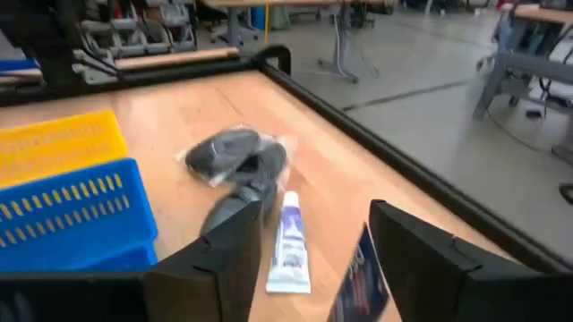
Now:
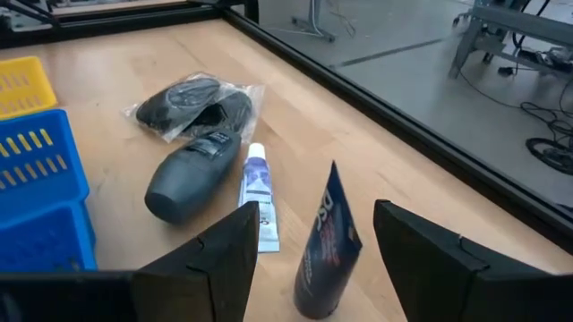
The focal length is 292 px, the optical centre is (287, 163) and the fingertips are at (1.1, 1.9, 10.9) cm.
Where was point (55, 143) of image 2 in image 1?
[124, 186]
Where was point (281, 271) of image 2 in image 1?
[313, 313]
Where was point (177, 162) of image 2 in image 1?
[225, 208]
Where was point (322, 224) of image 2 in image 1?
[354, 274]
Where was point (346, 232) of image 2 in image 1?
[376, 283]
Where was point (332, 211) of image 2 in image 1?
[363, 265]
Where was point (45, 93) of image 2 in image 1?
[119, 143]
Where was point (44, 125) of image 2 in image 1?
[118, 171]
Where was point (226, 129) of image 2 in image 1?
[264, 176]
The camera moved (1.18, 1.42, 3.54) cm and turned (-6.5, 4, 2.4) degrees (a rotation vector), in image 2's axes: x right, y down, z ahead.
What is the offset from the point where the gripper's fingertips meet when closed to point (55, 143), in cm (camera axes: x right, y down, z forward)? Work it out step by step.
In image 1: (124, 186)
Lens distortion: small
With the camera's turn undone = (124, 186) rotated by (6.5, -4, -2.4) degrees = (97, 161)
Shift in x = 97 - 55 = 42 px
Pixels from centre = 97 - 287 = -190 px
Depth = (focal length * move right - pixels from centre * move ahead) / shift = (292 * 1.18 - (-190) * 3.54) / 42 = (344.56 - (-672.6)) / 42 = 1017.16 / 42 = 24.2 cm
Right of the camera: about -19.6 cm
Down from the camera: about -1.7 cm
Offset = (right, down, depth) - fingertips = (-19.6, -1.7, 24.2) - (1.1, 1.9, 10.9) = (-20.7, -3.6, 13.3) cm
Between the fingers? no
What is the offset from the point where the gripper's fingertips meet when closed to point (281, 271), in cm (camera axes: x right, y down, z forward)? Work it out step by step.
In image 1: (313, 313)
Lens distortion: small
With the camera's turn undone = (313, 313) rotated by (6.5, -4, -2.4) degrees = (297, 272)
Shift in x = 297 - 281 = 16 px
Pixels from centre = 297 - 287 = 10 px
Depth = (focal length * move right - pixels from centre * move ahead) / shift = (292 * 1.18 - 10 * 3.54) / 16 = (344.56 - 35.4) / 16 = 309.16 / 16 = 19.3 cm
Right of the camera = (x - centre x) * depth / focal length = (281 - 287) * 19.3 / 292 = -0.4 cm
Down from the camera = (y - centre y) * depth / focal length = (271 - 163) * 19.3 / 292 = 7.1 cm
Offset = (right, down, depth) - fingertips = (-0.4, 7.1, 19.3) - (1.1, 1.9, 10.9) = (-1.5, 5.2, 8.4) cm
Between the fingers? no
